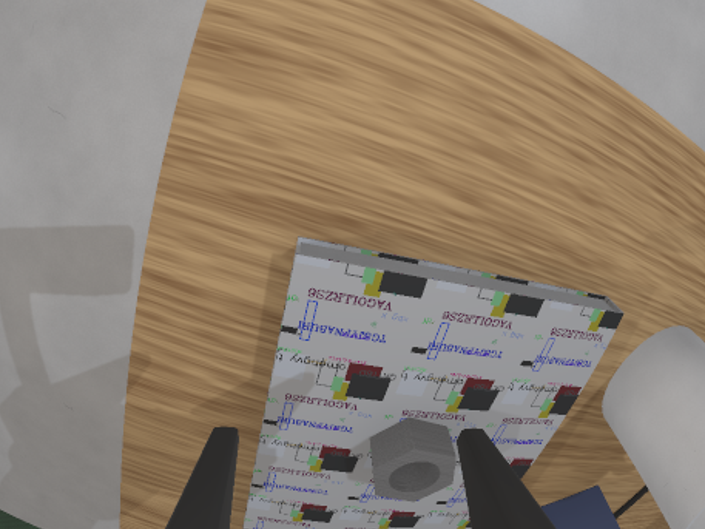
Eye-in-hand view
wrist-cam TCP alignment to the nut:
right 3.3 centimeters / down 7.2 centimeters
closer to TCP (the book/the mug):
the book
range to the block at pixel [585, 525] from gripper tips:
27.3 centimeters
